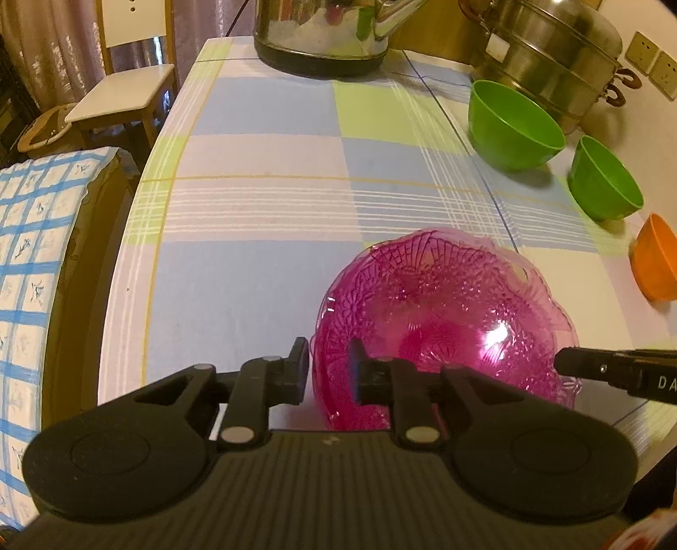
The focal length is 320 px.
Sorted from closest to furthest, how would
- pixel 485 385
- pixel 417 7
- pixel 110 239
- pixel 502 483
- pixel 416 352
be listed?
pixel 502 483, pixel 485 385, pixel 416 352, pixel 417 7, pixel 110 239

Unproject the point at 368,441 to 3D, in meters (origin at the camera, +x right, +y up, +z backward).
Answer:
(0.008, -0.036, -0.058)

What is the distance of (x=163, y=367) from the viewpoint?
0.192 metres

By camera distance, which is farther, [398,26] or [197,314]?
[398,26]

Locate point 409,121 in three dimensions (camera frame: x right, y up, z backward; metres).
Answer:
(0.107, 0.198, -0.386)

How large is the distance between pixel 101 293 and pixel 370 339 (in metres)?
0.779

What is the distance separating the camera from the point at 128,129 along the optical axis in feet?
3.910

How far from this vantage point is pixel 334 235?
0.890 ft

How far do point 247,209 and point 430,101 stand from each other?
13.71 inches

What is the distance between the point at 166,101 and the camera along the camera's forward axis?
122.4 cm

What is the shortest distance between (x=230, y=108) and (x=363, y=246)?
24.8 centimetres

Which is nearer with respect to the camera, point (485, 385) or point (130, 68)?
point (485, 385)

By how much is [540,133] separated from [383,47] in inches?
10.79

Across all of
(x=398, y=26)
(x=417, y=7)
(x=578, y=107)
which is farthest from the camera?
(x=578, y=107)

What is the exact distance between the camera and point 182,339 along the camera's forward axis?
0.205m

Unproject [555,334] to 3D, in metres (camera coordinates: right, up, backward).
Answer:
(0.159, -0.047, -0.176)

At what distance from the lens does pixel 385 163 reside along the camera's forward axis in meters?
0.331

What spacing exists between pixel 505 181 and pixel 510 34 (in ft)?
0.913

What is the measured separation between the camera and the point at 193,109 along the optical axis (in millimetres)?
338

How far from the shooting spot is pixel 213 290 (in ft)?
0.749

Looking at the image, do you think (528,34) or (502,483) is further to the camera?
(528,34)

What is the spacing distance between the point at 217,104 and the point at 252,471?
408 mm

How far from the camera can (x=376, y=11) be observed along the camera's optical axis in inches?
12.91
